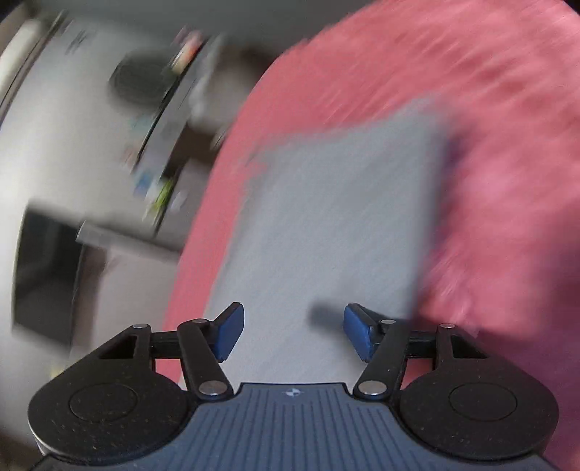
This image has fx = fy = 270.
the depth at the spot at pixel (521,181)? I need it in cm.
9 cm

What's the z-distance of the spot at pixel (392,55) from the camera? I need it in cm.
17 cm

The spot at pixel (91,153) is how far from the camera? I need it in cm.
129 cm

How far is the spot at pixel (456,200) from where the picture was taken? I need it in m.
0.12 m

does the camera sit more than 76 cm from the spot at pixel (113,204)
yes

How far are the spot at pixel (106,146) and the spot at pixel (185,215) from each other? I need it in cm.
79 cm

